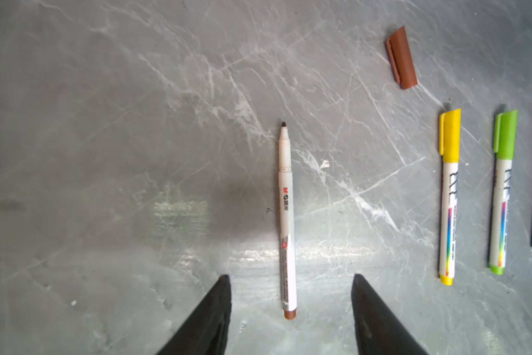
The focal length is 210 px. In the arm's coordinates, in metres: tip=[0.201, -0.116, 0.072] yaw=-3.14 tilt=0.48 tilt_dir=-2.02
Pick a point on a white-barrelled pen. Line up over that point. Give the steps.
White-barrelled pen: pixel (286, 180)
Where the gripper would land: (270, 238)
Error right in the image ≈ 0.010 m
Error up in the image ≈ 0.040 m
Image right, in the arm's axes = (cos(yaw), sin(yaw)) = (cos(-3.14), sin(-3.14)) = (-1.000, -0.002)
Image up, in the arm's axes = (-sin(yaw), cos(yaw)) = (0.002, -1.000)
Move = error right · image right + error up · image up = 0.010 · (-1.000, -0.002) + 0.040 · (0.002, -1.000) = (-0.010, -0.040) m
New position = tip + move = (0.201, -0.116) + (-0.010, -0.040) = (0.191, -0.156) m
Distance to move = √((-0.010)² + (-0.040)²) = 0.041 m
Lined up already (within 0.02 m)? 0.041 ≥ 0.02, so no
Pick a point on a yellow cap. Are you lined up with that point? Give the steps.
Yellow cap: pixel (449, 118)
Where the gripper would land: (270, 238)
Error right in the image ≈ 0.147 m
Error up in the image ≈ 0.085 m
Image right, in the arm's axes = (cos(yaw), sin(yaw)) = (cos(-3.14), sin(-3.14)) = (-1.000, -0.002)
Image up, in the arm's axes = (-sin(yaw), cos(yaw)) = (0.002, -1.000)
Move = error right · image right + error up · image up = 0.147 · (-1.000, -0.002) + 0.085 · (0.002, -1.000) = (-0.147, -0.085) m
New position = tip + move = (0.201, -0.116) + (-0.147, -0.085) = (0.054, -0.201) m
Distance to move = √((-0.147)² + (-0.085)²) = 0.170 m
Lined up (within 0.02 m)? 0.170 ≥ 0.02, so no
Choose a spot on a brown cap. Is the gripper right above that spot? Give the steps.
Brown cap: pixel (397, 43)
Where the gripper would land: (270, 238)
Error right in the image ≈ 0.094 m
Error up in the image ≈ 0.134 m
Image right, in the arm's axes = (cos(yaw), sin(yaw)) = (cos(-3.14), sin(-3.14)) = (-1.000, -0.002)
Image up, in the arm's axes = (-sin(yaw), cos(yaw)) = (0.002, -1.000)
Move = error right · image right + error up · image up = 0.094 · (-1.000, -0.002) + 0.134 · (0.002, -1.000) = (-0.094, -0.134) m
New position = tip + move = (0.201, -0.116) + (-0.094, -0.134) = (0.107, -0.250) m
Distance to move = √((-0.094)² + (-0.134)²) = 0.164 m
Lined up (within 0.02 m)? 0.164 ≥ 0.02, so no
